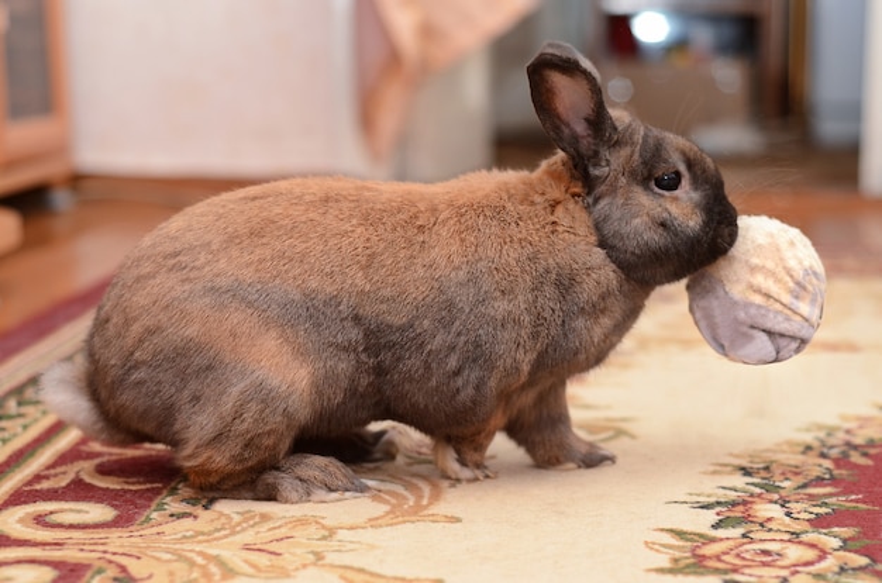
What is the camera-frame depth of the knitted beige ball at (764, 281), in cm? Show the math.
Opposite edges: (756, 215), (756, 364)
Actual size across the line of sight ~ 9.4 cm
Size in the image = 364 - 215 = 149 px
Focal length ~ 2200 px
Distance = focal length * actual size / size in the image = 2200 * 9.4 / 149 = 138.8 cm
